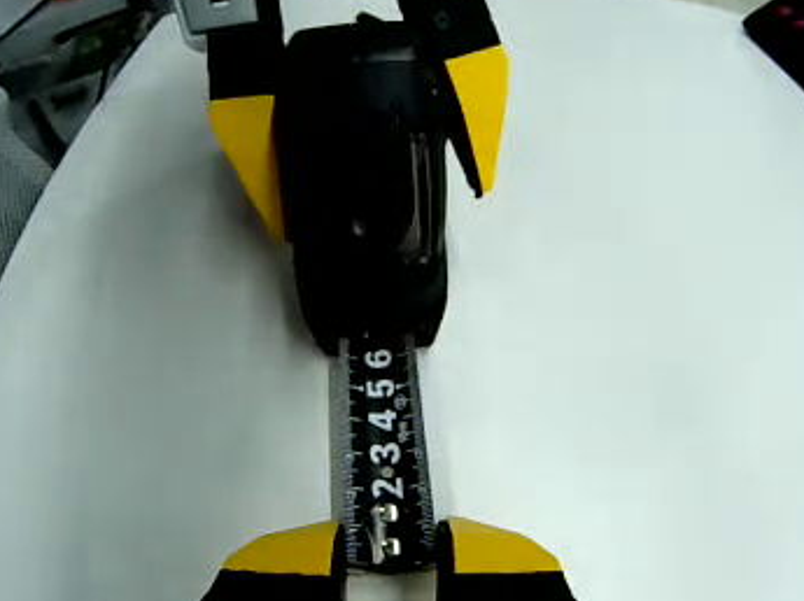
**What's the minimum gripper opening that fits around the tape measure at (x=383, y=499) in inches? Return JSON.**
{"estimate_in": 1.0}

